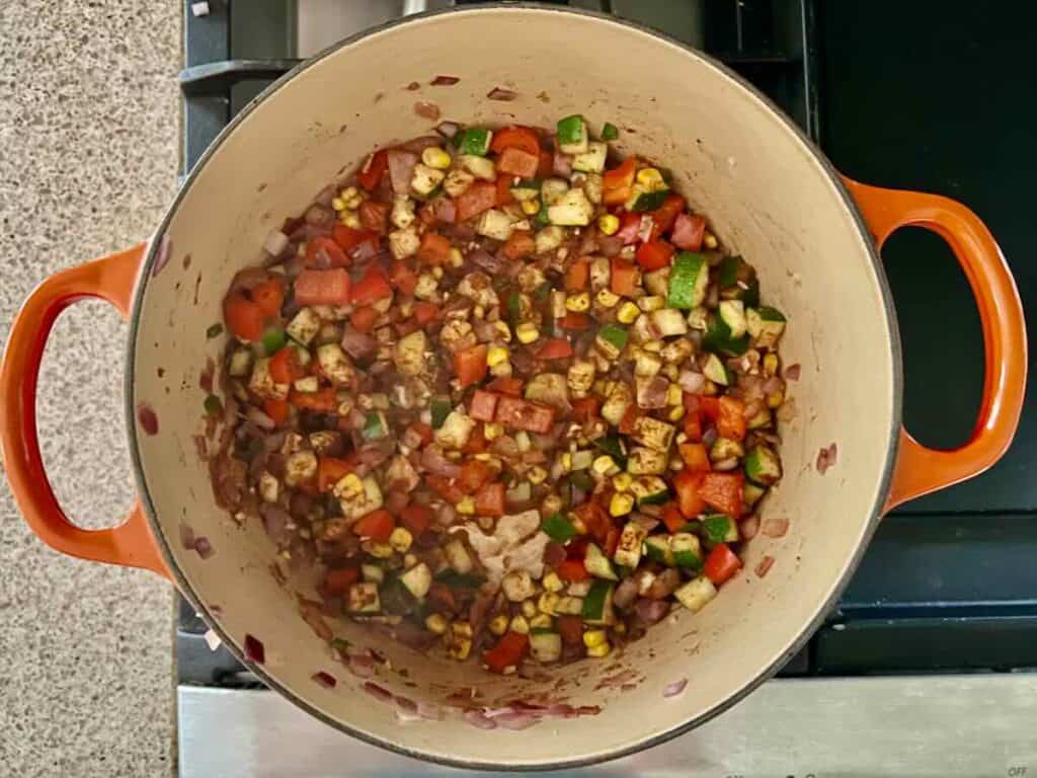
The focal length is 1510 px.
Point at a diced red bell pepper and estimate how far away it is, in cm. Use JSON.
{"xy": [524, 415], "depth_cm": 58.5}
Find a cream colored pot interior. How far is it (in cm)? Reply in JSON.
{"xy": [713, 179], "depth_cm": 56.5}
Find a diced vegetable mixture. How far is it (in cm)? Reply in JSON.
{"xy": [504, 397], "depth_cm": 58.5}
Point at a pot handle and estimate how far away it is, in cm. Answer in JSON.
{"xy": [992, 322], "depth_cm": 48.5}
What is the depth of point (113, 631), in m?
0.63
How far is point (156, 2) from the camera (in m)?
0.64
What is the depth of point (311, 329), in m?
0.58
